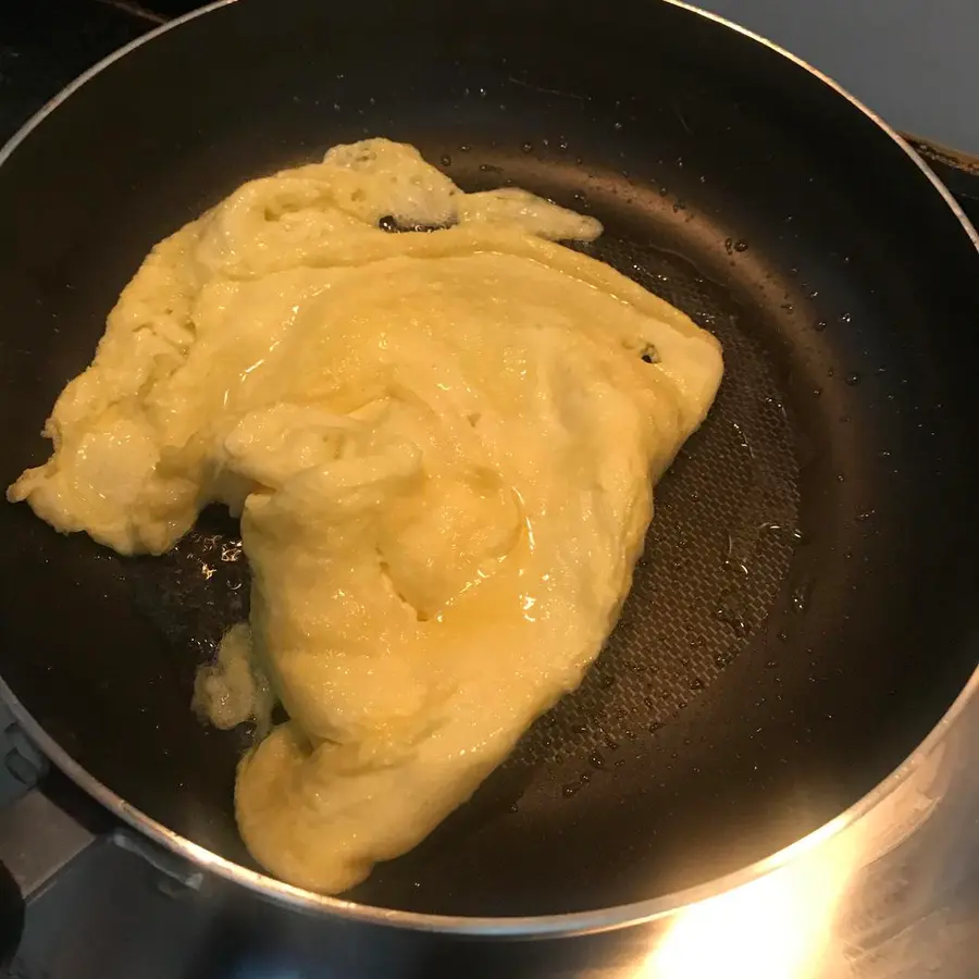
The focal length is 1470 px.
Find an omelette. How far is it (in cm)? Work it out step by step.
Location: (383, 476)
Edge pixels: (350, 884), (399, 145)
Apparent span = √((399 − 350)² + (884 − 145)²) = 741 px
Real span ≈ 17.5 cm
Distance = focal length × real span ÷ apparent span = 1470 × 17.5 ÷ 741 = 34.7 cm
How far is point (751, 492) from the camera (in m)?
0.376
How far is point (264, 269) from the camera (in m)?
0.369
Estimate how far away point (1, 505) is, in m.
0.349
